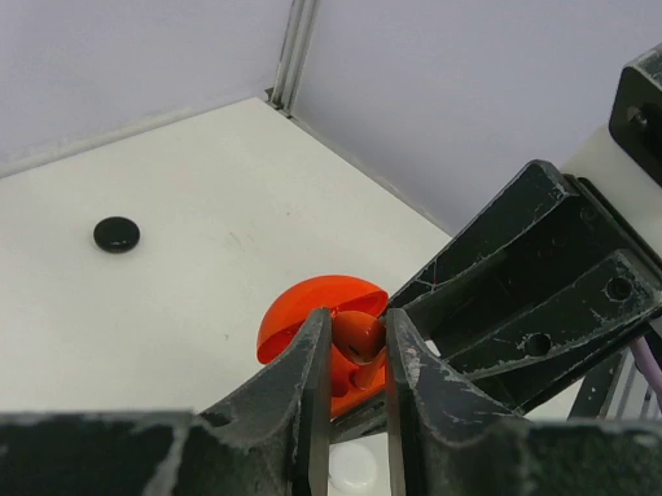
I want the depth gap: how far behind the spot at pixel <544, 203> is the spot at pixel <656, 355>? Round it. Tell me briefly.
About 8 centimeters further away.
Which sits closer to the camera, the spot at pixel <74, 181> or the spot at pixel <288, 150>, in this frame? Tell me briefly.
The spot at pixel <74, 181> is nearer.
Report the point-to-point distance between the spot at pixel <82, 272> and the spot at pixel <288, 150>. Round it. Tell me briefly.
It's about 38 centimeters.
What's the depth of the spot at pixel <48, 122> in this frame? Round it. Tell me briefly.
64 centimeters, roughly.
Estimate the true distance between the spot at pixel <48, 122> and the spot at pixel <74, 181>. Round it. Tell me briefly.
About 8 centimeters.
